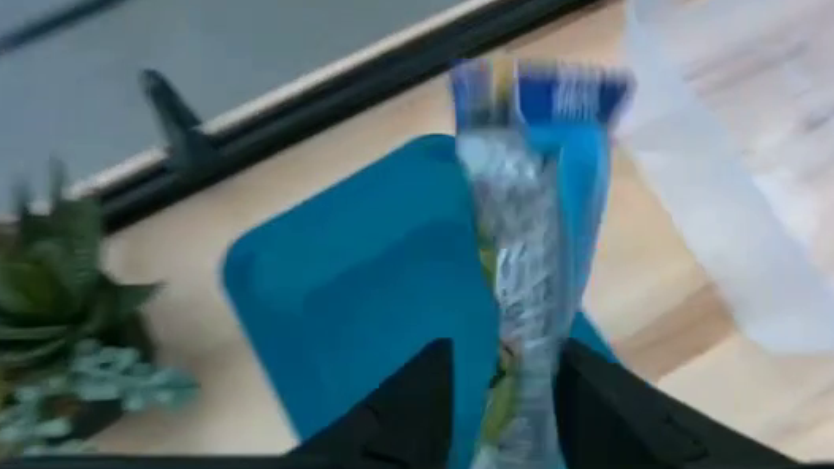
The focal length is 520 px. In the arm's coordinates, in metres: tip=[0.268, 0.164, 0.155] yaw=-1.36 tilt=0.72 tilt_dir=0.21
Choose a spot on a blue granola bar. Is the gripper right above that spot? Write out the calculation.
Blue granola bar: pixel (522, 284)
Going straight down, the gripper lands at: (506, 362)
Offset right in the picture ≈ 0.002 m
Offset up in the picture ≈ 0.011 m
Picture right, in the arm's axes = (cos(yaw), sin(yaw)) = (cos(-1.36), sin(-1.36)) = (0.209, -0.978)
Picture up, in the arm's axes = (-sin(yaw), cos(yaw)) = (0.978, 0.209)
Move = offset right × picture right + offset up × picture up = 0.002 × (0.209, -0.978) + 0.011 × (0.978, 0.209) = (0.011, 0.000) m
New position = tip + move = (0.268, 0.164) + (0.011, 0.000) = (0.279, 0.164) m
Distance to move = √(0.011² + 0.000²) = 0.011 m
Lined up (within 0.02 m)? 0.011 < 0.02, so yes
